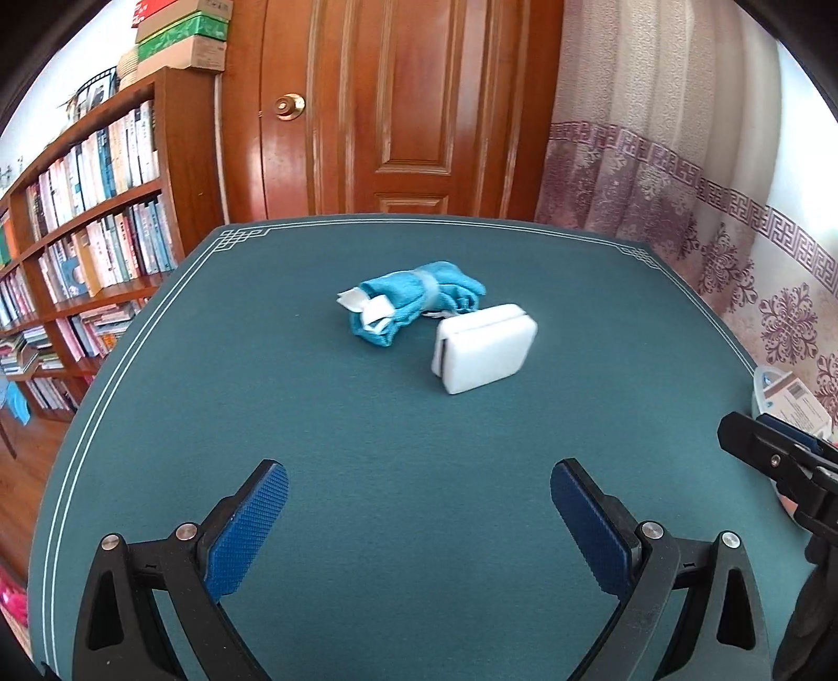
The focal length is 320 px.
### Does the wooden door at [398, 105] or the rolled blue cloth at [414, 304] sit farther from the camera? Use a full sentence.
In terms of distance to the camera, between the wooden door at [398, 105] and the rolled blue cloth at [414, 304] the larger belongs to the wooden door.

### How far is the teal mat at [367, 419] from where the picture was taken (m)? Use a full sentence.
From where the picture was taken, the teal mat at [367, 419] is about 0.190m away.

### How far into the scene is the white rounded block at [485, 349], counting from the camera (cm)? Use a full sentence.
The white rounded block at [485, 349] sits 18.5cm from the camera.

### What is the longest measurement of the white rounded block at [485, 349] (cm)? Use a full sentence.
In real life, the white rounded block at [485, 349] is about 7.1cm long.

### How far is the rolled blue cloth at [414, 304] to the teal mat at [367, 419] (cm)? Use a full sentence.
The real-world distance between the rolled blue cloth at [414, 304] and the teal mat at [367, 419] is approximately 8.8cm.

